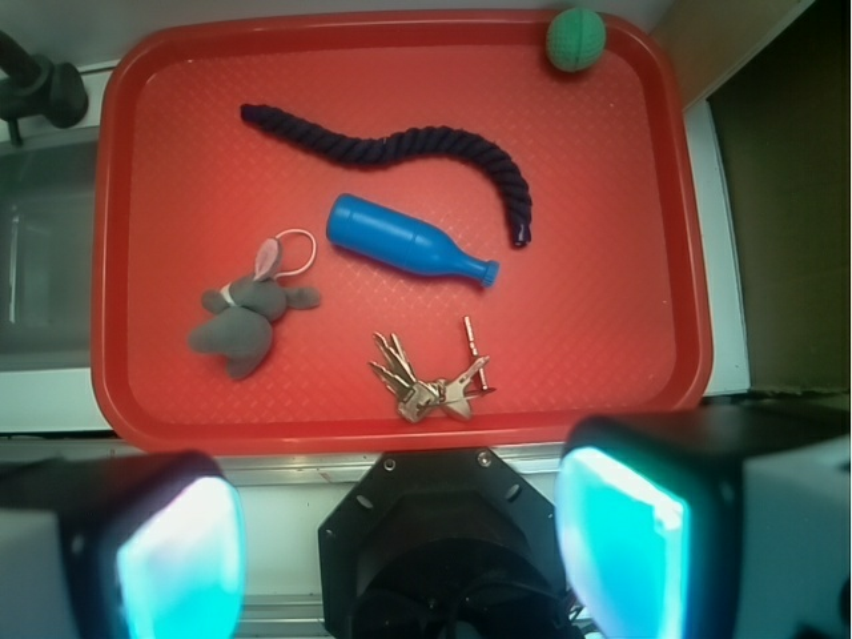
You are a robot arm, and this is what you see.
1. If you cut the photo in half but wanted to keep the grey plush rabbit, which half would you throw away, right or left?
Right
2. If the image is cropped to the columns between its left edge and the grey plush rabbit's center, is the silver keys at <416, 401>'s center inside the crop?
No
